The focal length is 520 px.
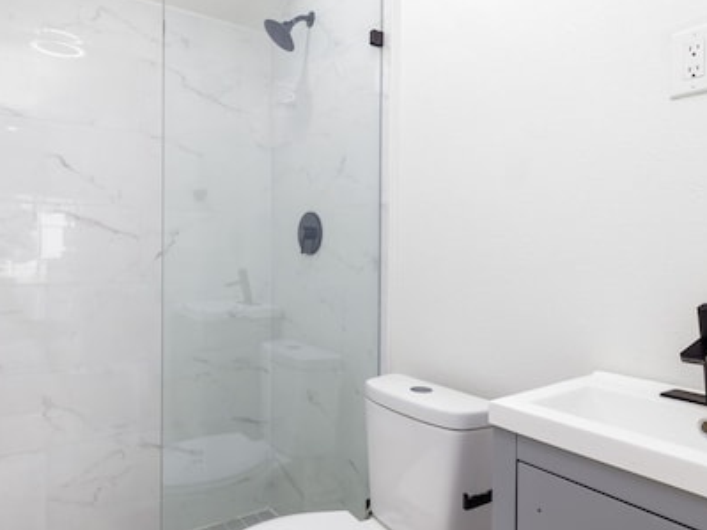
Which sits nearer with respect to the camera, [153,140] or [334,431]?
[334,431]

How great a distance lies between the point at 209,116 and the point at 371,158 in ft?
1.80

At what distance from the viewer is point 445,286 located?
1527 millimetres

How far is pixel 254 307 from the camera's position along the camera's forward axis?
162 cm

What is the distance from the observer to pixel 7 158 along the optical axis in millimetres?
1806

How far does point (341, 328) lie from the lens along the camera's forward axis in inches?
68.9

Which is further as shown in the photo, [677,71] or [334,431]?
[334,431]

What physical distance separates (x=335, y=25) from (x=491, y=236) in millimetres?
883

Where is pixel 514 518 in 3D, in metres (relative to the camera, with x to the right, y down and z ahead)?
(0.27, 0.43, 0.92)

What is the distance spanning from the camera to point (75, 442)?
1961 mm

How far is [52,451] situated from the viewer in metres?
1.91

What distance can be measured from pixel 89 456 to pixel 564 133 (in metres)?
2.00

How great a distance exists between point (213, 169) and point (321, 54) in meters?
0.54

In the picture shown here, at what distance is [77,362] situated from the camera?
77.2 inches

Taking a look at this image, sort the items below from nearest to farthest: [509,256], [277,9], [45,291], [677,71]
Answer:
[677,71], [509,256], [277,9], [45,291]

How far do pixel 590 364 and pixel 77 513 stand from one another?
1922 millimetres

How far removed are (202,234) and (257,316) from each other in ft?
1.02

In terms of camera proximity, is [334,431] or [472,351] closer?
[472,351]

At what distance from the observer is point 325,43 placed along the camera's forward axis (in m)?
1.69

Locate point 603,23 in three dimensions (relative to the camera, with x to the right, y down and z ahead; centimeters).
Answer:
(52, -51, 116)

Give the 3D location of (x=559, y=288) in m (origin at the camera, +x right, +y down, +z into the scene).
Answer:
(0.46, 0.05, 1.24)

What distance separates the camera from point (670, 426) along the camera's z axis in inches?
38.5

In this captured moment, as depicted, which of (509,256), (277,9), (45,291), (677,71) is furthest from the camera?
(45,291)
